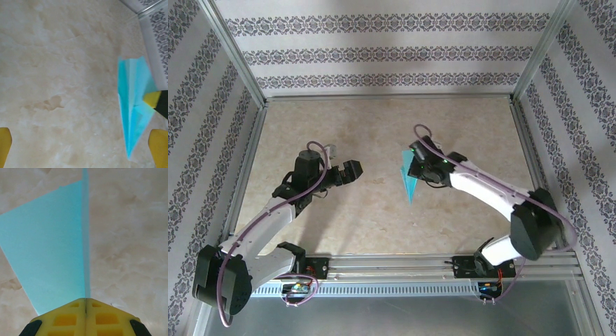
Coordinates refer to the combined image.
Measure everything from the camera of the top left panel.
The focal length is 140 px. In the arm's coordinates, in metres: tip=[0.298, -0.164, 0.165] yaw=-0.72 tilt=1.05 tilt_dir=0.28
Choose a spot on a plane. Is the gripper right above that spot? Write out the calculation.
Plane: pixel (132, 105)
Going straight down, the gripper lands at: (7, 135)
Error right in the image ≈ 0.177 m
Error up in the image ≈ 0.055 m
Image right, in the arm's axes = (cos(yaw), sin(yaw)) = (cos(-0.72), sin(-0.72)) = (0.752, -0.659)
Image up, in the arm's axes = (-sin(yaw), cos(yaw)) = (0.659, 0.752)
Move = error right × image right + error up × image up = 0.177 × (0.752, -0.659) + 0.055 × (0.659, 0.752) = (0.169, -0.075) m
Target = tip + move = (0.298, -0.164) + (0.169, -0.075) = (0.467, -0.239) m
Distance to move = √(0.169² + (-0.075)²) = 0.185 m
Lined up (within 0.02 m)? 0.185 ≥ 0.02, so no
